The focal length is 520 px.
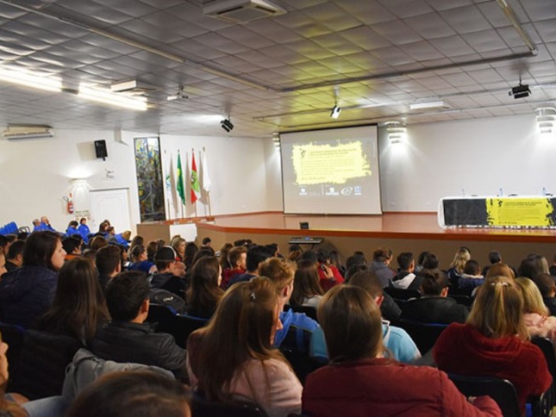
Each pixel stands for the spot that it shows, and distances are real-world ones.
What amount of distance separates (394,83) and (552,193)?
8.01 m

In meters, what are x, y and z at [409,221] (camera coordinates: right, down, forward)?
(3.55, 0.36, 13.98)

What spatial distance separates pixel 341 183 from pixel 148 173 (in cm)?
619

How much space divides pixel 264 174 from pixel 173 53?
1297 centimetres

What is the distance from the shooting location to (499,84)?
10416 millimetres

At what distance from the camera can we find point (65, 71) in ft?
25.2

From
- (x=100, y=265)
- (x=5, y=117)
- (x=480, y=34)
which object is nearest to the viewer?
(x=100, y=265)

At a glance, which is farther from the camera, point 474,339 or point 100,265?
point 100,265

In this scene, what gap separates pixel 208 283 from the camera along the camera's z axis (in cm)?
350

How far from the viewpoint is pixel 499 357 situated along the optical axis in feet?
7.93

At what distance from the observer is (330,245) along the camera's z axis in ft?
38.7

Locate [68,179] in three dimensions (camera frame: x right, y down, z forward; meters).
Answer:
(-5.57, -0.77, 13.70)

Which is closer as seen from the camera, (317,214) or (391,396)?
(391,396)

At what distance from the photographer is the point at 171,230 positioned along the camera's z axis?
1421cm

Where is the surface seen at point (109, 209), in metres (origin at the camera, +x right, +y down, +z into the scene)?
(-4.79, 0.04, 14.63)

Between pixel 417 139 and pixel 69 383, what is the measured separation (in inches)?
633

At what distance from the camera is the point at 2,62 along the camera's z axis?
7.07 metres

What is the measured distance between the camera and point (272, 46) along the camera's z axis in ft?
22.8

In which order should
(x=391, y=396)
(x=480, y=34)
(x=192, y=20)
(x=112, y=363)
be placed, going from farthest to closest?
(x=480, y=34) > (x=192, y=20) > (x=112, y=363) > (x=391, y=396)

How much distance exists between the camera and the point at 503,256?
983 cm

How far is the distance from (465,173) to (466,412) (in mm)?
15516

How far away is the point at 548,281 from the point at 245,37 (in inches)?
176

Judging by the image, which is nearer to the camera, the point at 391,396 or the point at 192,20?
the point at 391,396
